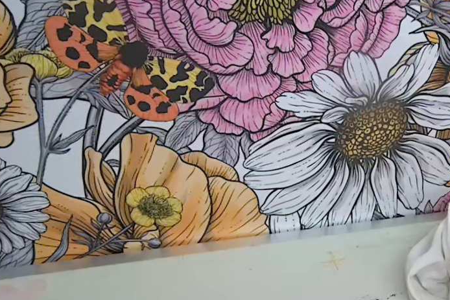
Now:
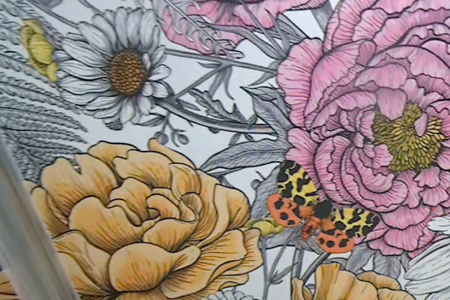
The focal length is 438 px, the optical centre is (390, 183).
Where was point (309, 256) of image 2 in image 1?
[112, 120]
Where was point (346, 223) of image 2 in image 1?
[168, 81]
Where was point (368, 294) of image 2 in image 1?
[195, 182]
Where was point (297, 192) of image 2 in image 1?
[95, 21]
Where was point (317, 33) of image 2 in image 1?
out of view
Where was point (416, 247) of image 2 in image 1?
[260, 128]
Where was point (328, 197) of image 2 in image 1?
[142, 37]
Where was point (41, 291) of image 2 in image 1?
out of view
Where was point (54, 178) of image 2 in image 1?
out of view
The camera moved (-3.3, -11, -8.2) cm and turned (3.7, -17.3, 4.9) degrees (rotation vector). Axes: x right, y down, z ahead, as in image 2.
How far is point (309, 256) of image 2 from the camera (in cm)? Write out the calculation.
In image 1: (112, 120)
Lens distortion: small, but non-square pixels can throw off triangulation
Depth by eye: about 62.9 cm
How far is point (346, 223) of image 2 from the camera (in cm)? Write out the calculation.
In image 1: (168, 81)
Lens distortion: small, but non-square pixels can throw off triangulation
Depth by eye: about 61.8 cm
